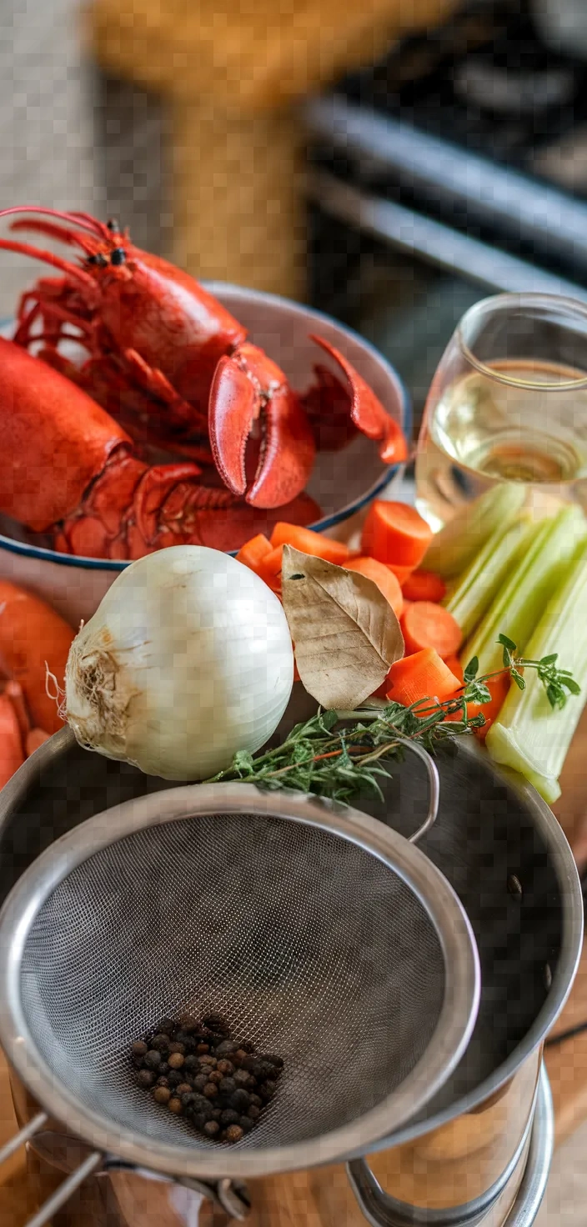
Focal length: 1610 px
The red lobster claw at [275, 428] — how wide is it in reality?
The true width of the red lobster claw at [275, 428] is 5 centimeters.
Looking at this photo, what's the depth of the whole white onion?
The range from the camera to the whole white onion is 60 centimeters.
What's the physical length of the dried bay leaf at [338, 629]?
The longest side of the dried bay leaf at [338, 629] is approximately 7 centimeters.
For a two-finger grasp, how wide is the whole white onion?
In reality, the whole white onion is 9 centimeters wide.
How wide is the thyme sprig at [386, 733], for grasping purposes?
A gripper closing on the thyme sprig at [386, 733] needs an opening of about 4 centimeters.
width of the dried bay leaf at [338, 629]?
A grasp on the dried bay leaf at [338, 629] requires a jaw opening of about 4 centimeters.
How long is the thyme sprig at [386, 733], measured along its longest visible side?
The true length of the thyme sprig at [386, 733], not its pixel size, is 15 centimeters.
